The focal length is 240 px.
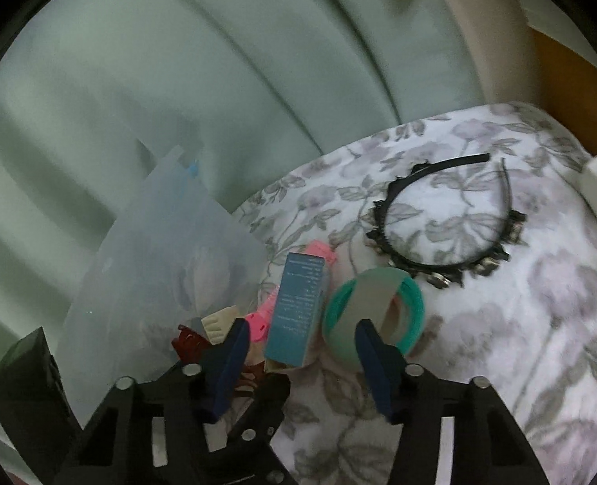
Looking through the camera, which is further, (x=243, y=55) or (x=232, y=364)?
(x=243, y=55)

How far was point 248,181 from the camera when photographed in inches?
15.69

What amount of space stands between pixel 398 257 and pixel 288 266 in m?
0.083

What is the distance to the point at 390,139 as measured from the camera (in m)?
0.273

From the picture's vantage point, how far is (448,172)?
19.1 cm

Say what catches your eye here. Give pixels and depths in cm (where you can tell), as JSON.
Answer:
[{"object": "black headband", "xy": [449, 219], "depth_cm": 16.4}, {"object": "green ring", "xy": [374, 317]}, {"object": "blue box", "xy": [296, 309], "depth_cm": 14.3}]

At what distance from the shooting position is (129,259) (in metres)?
0.158

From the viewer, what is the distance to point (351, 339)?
5.21 inches

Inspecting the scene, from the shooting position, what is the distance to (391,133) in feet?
0.892

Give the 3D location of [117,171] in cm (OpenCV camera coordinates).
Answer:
(-34.7, -14.5, 35.3)

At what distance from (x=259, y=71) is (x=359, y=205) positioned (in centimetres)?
20.2

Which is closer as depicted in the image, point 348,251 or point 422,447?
point 422,447

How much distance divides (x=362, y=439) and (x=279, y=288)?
0.370ft

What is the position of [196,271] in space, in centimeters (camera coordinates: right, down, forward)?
(-9.8, 2.7, 21.6)

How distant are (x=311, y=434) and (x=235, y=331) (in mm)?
103

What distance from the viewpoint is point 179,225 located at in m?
0.203

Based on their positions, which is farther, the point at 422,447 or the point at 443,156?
the point at 443,156

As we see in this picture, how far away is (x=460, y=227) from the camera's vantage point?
0.154m
